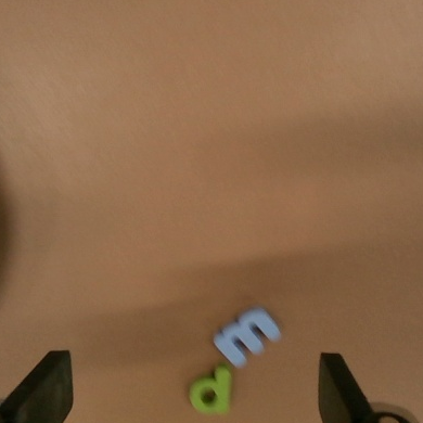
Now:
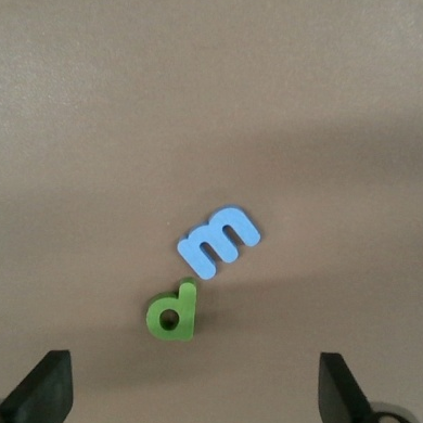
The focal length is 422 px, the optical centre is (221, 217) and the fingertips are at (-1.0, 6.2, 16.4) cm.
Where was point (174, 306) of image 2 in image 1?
[211, 385]
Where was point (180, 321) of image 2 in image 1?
[217, 397]
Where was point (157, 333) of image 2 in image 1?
[199, 406]
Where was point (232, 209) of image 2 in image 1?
[256, 312]
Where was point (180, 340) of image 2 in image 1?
[218, 412]
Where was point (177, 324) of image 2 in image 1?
[215, 400]
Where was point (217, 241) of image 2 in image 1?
[245, 336]
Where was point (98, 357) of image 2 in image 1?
out of view
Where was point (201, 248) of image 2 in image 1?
[233, 342]
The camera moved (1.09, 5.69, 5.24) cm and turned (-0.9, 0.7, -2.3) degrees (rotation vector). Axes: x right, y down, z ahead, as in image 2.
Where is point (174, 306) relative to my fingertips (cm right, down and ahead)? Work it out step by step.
In image 1: (211, 385)
Lens distortion: small
Corrected for the turn = (211, 385) rotated by (0.9, -0.7, 2.3) degrees = (199, 377)
Disparity in y = 377 − 306 = 71 px
Pixels from centre = 377 − 217 = 160 px
Depth = (focal length × move down − pixels from centre × move ahead) ÷ disparity = (422 × 5.69 − 160 × 5.24) ÷ 71 = (2401.18 − 838.4) ÷ 71 = 1562.78 ÷ 71 = 22.0 cm
Right of the camera = (x − centre x) × depth ÷ focal length = (174 − 221) × 22.0 ÷ 422 = -2.5 cm
Down from the camera = (y − centre y) × depth ÷ focal length = (306 − 217) × 22.0 ÷ 422 = 4.6 cm
Offset = (right, down, depth) − fingertips = (-2.5, 4.6, 22.0) − (-1.0, 6.2, 16.4) = (-1.5, -1.6, 5.6) cm
If I closed now, would that point be between the fingertips? no
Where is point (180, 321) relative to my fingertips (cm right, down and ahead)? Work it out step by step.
In image 1: (217, 397)
Lens distortion: small
Corrected for the turn = (217, 397) rotated by (0.9, -0.7, 2.3) degrees = (205, 389)
Disparity in y = 389 − 321 = 68 px
Pixels from centre = 389 − 217 = 172 px
Depth = (focal length × move down − pixels from centre × move ahead) ÷ disparity = (422 × 5.69 − 172 × 5.24) ÷ 68 = (2401.18 − 901.28) ÷ 68 = 1499.9 ÷ 68 = 22.1 cm
Right of the camera = (x − centre x) × depth ÷ focal length = (180 − 221) × 22.1 ÷ 422 = -2.1 cm
Down from the camera = (y − centre y) × depth ÷ focal length = (321 − 217) × 22.1 ÷ 422 = 5.4 cm
Offset = (right, down, depth) − fingertips = (-2.1, 5.4, 22.1) − (-1.0, 6.2, 16.4) = (-1.1, -0.8, 5.7) cm
If I closed now, would that point be between the fingertips? no
